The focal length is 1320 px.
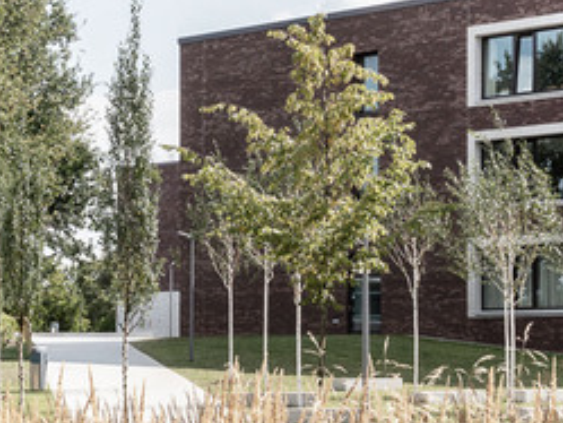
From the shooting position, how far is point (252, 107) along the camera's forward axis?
38681mm

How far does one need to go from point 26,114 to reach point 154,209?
23.9 ft

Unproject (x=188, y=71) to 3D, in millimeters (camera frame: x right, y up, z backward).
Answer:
(-2894, 4277, -40630)

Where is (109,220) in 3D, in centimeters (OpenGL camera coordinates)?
(-268, -15, -2036)

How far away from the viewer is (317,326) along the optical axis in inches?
1480

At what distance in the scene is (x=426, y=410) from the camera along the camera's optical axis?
8817mm

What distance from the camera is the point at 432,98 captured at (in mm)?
36097

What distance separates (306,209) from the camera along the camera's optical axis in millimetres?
22081

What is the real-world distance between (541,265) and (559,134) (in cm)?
338

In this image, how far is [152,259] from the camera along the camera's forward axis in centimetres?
2015

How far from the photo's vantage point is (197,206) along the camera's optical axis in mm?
30395

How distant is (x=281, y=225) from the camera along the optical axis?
22117 mm

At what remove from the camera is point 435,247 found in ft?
114

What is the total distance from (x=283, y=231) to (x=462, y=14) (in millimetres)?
15523

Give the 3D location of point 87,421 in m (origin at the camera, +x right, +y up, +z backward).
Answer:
(-1.23, -1.32, -8.19)
